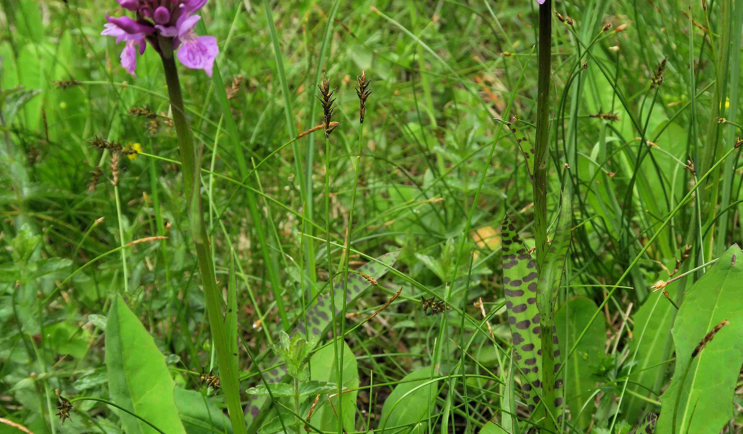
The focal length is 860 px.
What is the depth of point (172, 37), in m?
0.28
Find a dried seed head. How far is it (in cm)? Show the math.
Position in the image: (326, 103)
Edge pixels: (323, 74), (328, 137)
Span in pixels = √((328 - 323)² + (137 - 74)²) = 63 px
Actual span ≈ 2.2 cm
Distance from the camera = focal length × actual span / span in pixels = 860 × 2.2 / 63 = 30.0 cm
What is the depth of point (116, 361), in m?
0.35
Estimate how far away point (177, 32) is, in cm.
27.4
